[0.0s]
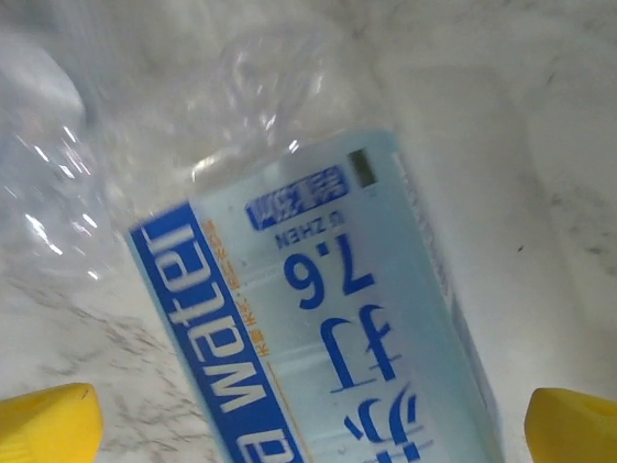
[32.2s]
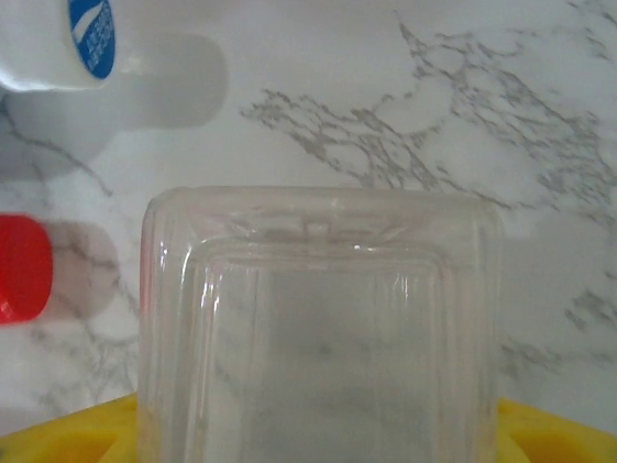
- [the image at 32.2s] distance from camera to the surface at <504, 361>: 13.0 centimeters
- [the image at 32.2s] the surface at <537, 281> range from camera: 13.2 centimeters
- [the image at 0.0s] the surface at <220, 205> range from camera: 6.9 centimeters
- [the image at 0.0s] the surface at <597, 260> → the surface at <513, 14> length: 6.3 centimeters
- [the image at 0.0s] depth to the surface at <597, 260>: 10.6 centimeters
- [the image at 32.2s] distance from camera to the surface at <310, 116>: 13.6 centimeters
